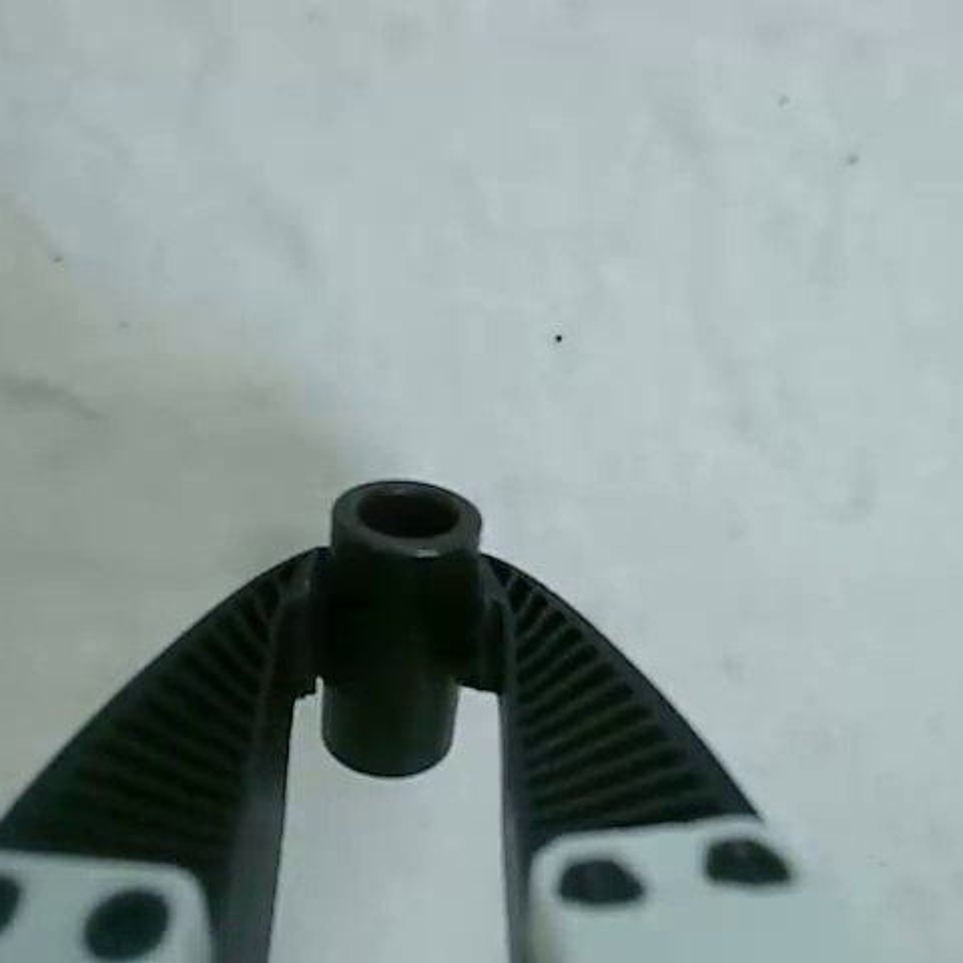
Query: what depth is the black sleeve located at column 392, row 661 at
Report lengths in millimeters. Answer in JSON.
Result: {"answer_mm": 120}
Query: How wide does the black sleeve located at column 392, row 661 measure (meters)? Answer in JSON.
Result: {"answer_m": 0.023}
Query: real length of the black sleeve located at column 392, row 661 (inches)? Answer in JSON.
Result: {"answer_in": 1.6}
